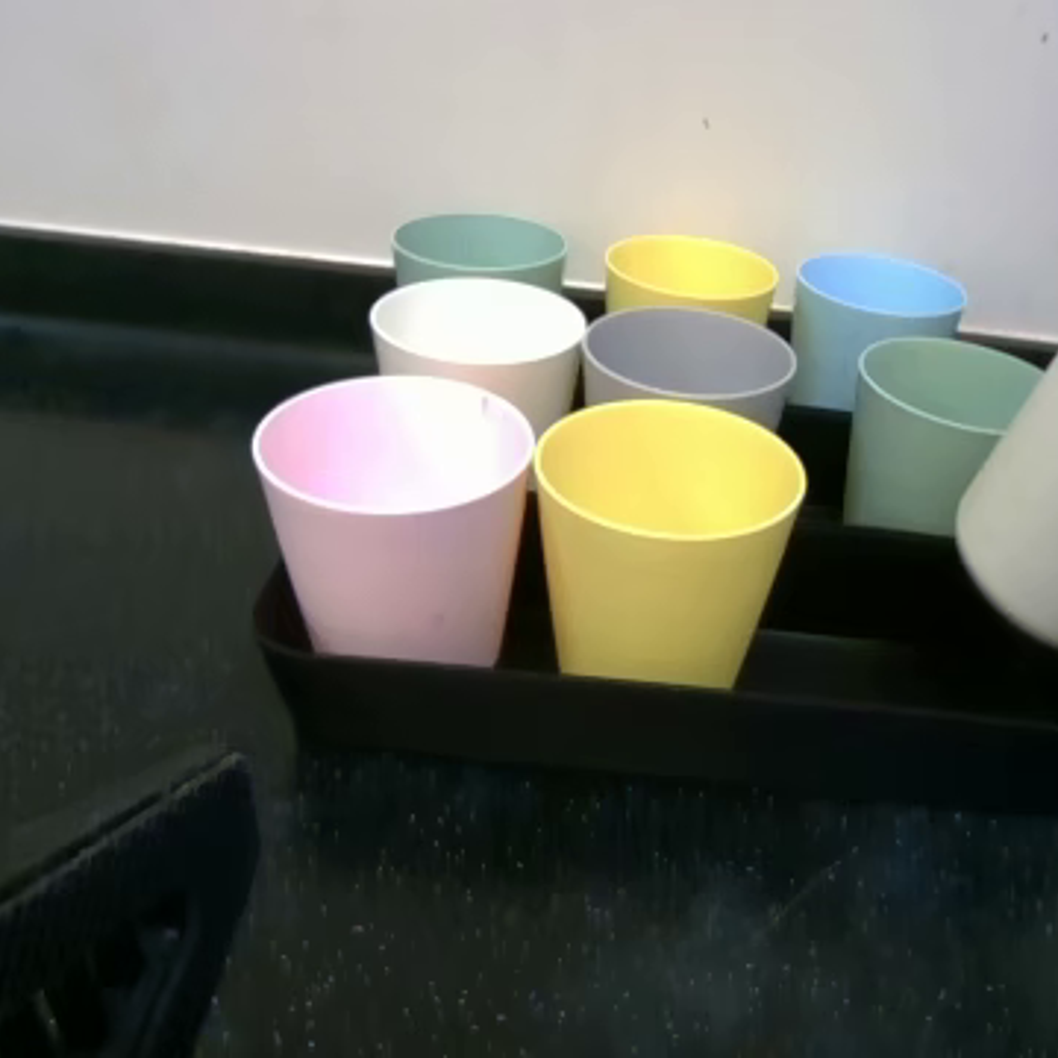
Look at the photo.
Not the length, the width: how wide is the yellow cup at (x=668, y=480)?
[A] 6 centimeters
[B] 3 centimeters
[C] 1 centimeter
A
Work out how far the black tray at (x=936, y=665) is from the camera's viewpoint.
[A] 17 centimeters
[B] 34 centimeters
B
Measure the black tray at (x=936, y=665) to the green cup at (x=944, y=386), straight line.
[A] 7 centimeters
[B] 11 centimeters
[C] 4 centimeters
B
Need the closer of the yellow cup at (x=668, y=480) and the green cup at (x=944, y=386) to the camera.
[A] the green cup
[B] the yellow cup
B
